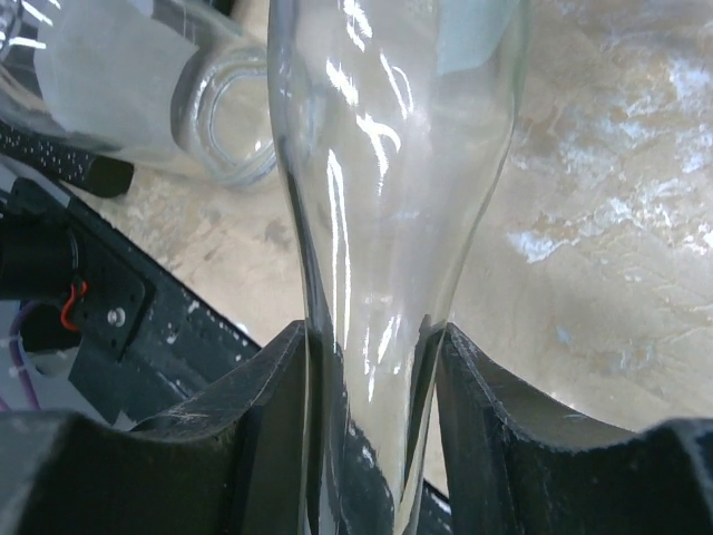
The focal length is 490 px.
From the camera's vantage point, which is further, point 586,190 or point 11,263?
point 11,263

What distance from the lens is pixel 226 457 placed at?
0.064 m

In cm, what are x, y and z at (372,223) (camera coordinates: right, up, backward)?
(0.5, 1.4, -15.0)

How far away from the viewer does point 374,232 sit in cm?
14.9

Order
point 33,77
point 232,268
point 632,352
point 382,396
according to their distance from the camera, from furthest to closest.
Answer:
point 232,268 → point 632,352 → point 33,77 → point 382,396

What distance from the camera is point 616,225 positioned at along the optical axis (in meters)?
0.225

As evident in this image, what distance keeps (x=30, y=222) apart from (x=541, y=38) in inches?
14.60

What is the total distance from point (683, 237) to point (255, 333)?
25.0 cm

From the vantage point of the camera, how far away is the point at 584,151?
9.17 inches

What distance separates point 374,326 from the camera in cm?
13.4

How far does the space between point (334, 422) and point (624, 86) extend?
0.209 meters

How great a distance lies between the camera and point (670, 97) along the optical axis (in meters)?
0.216

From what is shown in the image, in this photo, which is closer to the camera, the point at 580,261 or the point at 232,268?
the point at 580,261

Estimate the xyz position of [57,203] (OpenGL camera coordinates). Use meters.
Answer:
(-0.254, 0.054, -0.420)

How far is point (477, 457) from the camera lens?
0.084 metres

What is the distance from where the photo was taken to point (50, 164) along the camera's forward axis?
38.5cm

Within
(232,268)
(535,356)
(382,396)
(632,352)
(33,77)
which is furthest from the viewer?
(232,268)

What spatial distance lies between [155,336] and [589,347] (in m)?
0.296

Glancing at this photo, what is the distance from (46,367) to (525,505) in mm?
464

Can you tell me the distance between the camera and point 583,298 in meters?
0.231

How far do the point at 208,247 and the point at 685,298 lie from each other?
0.289 meters

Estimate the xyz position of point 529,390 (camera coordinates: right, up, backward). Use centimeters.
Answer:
(3.3, -2.3, -8.9)
